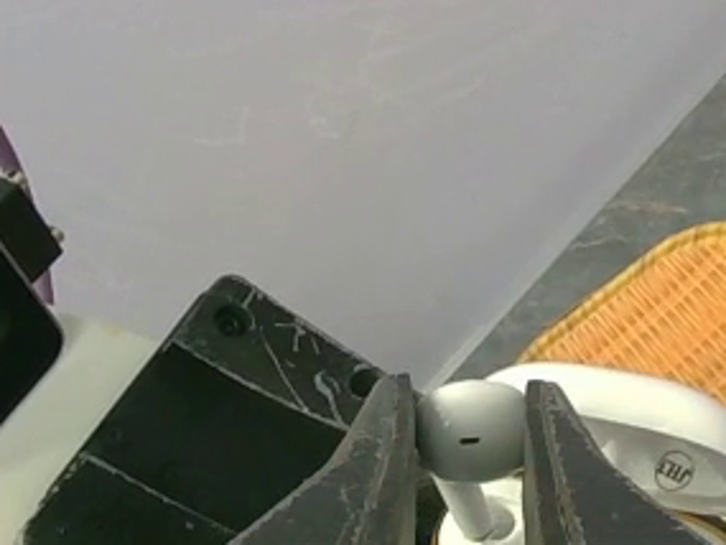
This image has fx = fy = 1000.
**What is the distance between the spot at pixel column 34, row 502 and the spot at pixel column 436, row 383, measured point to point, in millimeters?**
525 millimeters

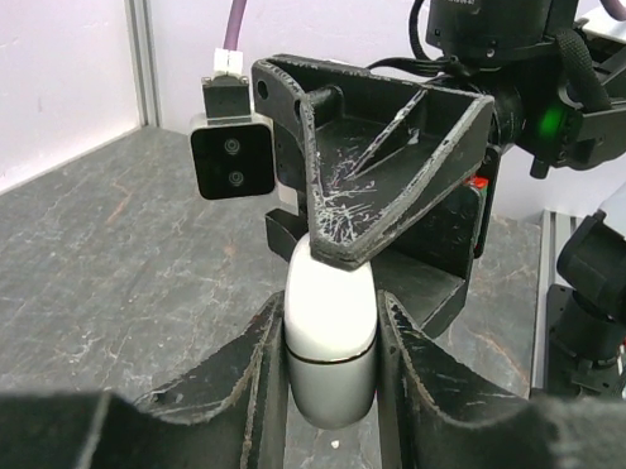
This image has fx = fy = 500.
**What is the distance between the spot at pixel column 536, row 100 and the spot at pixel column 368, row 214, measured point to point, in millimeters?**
180 millimeters

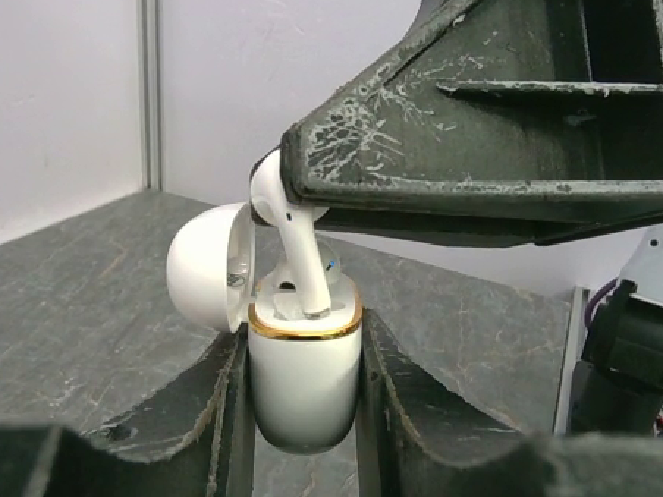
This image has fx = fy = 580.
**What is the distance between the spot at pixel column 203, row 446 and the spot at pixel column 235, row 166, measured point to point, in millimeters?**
915 millimeters

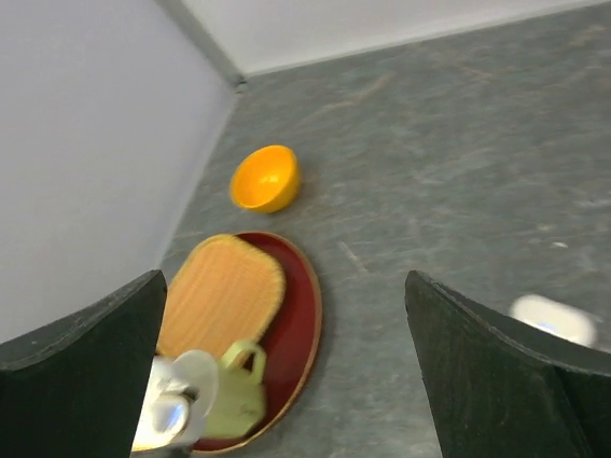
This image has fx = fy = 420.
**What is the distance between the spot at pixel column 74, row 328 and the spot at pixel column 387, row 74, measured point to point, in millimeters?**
678 millimeters

